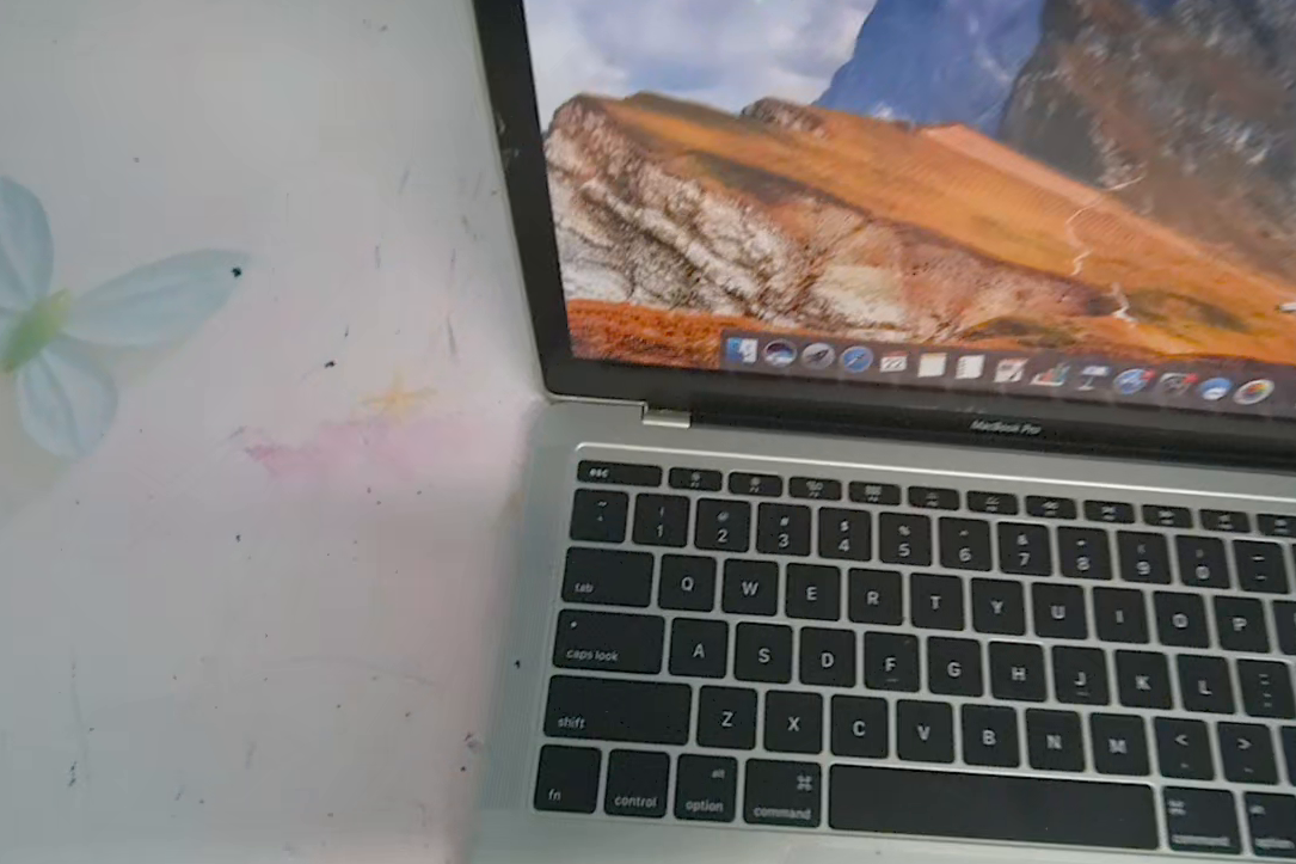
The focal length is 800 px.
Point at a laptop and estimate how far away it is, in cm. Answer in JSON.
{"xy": [1092, 151], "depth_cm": 19.3}
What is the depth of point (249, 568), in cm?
24.6
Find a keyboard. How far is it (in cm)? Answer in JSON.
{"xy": [892, 659], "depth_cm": 23.9}
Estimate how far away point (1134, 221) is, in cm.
20.8
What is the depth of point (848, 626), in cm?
24.2
